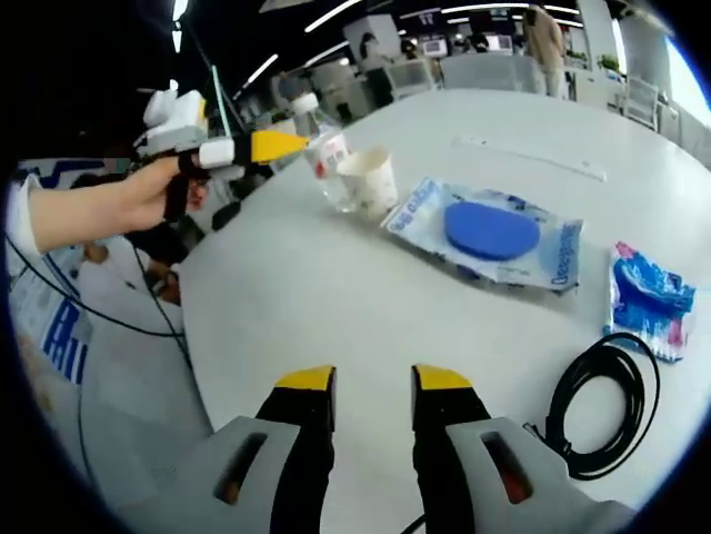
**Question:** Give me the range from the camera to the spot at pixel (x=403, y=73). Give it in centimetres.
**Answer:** Approximately 191.5 centimetres.

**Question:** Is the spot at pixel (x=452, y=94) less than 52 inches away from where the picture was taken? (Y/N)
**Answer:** Y

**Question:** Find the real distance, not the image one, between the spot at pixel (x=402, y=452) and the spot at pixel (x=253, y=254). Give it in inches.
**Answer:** Approximately 13.7 inches.

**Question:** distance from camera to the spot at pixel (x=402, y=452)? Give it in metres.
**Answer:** I'd estimate 0.122 metres.

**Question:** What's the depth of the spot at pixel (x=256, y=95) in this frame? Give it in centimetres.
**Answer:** The depth is 317.6 centimetres.

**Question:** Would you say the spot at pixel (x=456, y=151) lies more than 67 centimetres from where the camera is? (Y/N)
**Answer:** N

